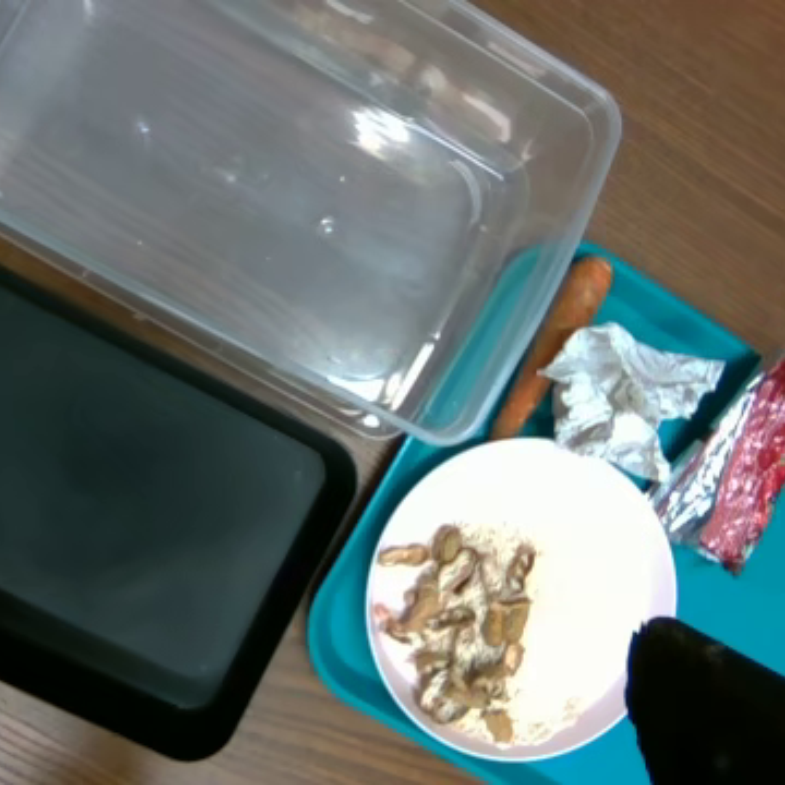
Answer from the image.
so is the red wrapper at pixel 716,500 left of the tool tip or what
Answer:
No.
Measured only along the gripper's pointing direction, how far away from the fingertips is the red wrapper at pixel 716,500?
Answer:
The red wrapper at pixel 716,500 is 26.9 centimeters ahead.
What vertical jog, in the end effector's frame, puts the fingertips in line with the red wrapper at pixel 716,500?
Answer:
Shift 16.3 centimeters down.
